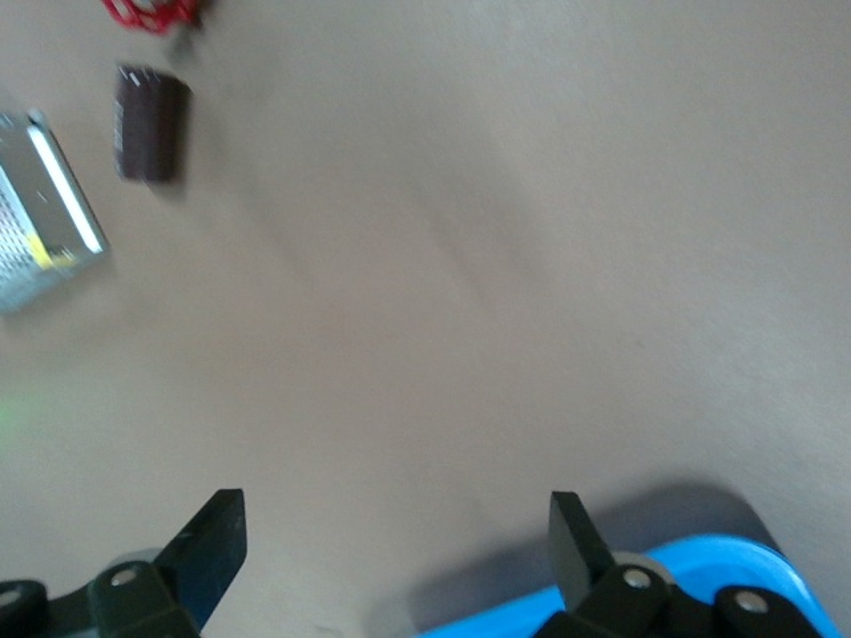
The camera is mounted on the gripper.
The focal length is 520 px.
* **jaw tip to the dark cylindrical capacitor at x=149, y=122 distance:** 26.1 centimeters
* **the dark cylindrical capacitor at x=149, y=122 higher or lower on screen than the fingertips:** higher
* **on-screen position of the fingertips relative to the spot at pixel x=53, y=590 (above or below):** above
